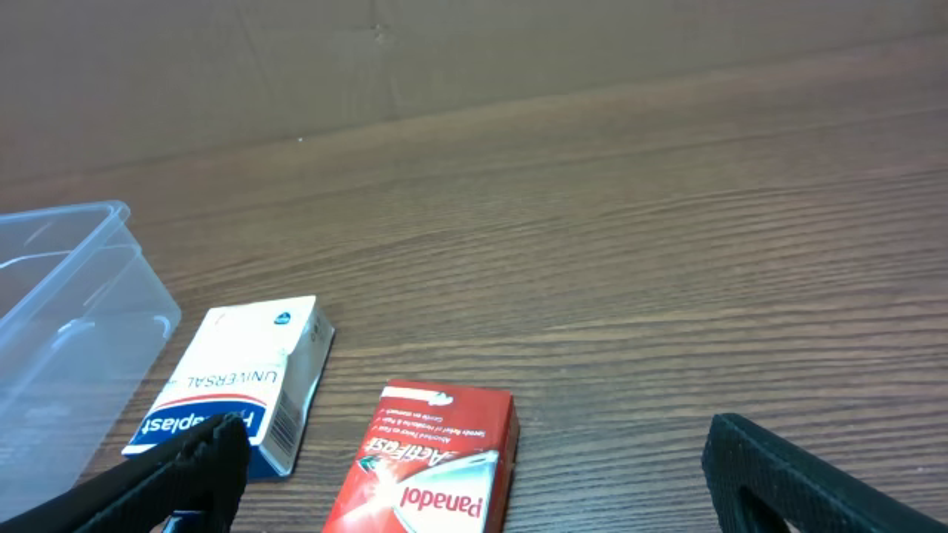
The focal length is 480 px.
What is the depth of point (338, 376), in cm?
30.6
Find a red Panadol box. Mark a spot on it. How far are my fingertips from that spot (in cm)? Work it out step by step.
Where the fingertips would meet: pixel (468, 441), depth ≈ 9.5 cm
Red Panadol box: pixel (430, 462), depth ≈ 21.2 cm
Forward = object depth − fingertip depth = 21.2 − 9.5 = 11.7 cm
Right of the fingertips ≈ -1.7 cm
Down from the fingertips ≈ 5.3 cm
Total distance = √(forward² + right² + down²) = √(11.7² + (-1.7)² + 5.3²) = 13.0 cm
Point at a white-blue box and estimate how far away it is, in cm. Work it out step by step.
Position in the image: (236, 387)
Edges: (177, 364), (309, 404)
Apparent size = √((309 − 177)² + (404 − 364)²) = 138 px
Actual size ≈ 8.2 cm
Depth = focal length × actual size ÷ apparent size = 480 × 8.2 ÷ 138 = 28.5 cm
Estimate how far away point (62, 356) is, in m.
0.27
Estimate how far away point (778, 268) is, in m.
0.31
